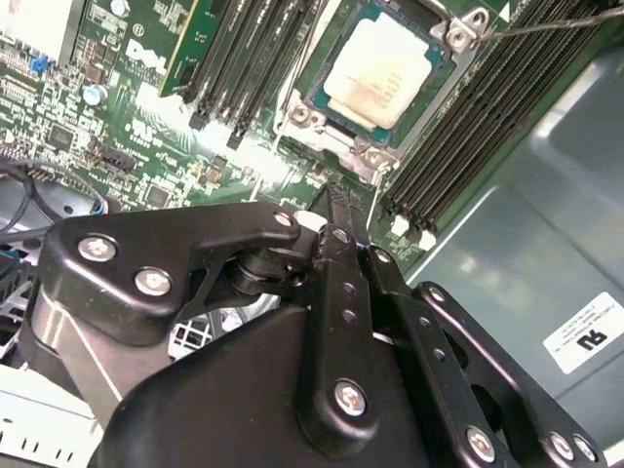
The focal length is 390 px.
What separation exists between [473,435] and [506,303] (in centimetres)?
12.7

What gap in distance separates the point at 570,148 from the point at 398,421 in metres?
0.18

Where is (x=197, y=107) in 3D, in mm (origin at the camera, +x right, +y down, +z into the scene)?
(-56, -62, 193)

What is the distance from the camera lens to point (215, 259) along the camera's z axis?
0.311ft

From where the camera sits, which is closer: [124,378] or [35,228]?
[124,378]

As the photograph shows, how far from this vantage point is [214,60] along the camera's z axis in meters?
0.19

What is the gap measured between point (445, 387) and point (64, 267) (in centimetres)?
7.2

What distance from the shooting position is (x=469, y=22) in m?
0.18

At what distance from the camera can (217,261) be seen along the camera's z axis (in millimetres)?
96

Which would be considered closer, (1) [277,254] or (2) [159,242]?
(2) [159,242]

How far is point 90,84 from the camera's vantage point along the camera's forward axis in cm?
19.6

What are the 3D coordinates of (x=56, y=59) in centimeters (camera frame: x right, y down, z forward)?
(-12.2, -8.3, 18.4)

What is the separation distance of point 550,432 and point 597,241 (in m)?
0.10

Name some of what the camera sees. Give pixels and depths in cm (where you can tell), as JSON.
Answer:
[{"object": "cpu", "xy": [382, 71], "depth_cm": 18.8}, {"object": "thin locking lever wire", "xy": [558, 24]}]

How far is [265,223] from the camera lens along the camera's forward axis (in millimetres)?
111

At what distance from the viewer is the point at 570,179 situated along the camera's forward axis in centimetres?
17.7

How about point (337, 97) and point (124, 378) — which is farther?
point (337, 97)

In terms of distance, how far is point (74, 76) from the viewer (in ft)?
0.64
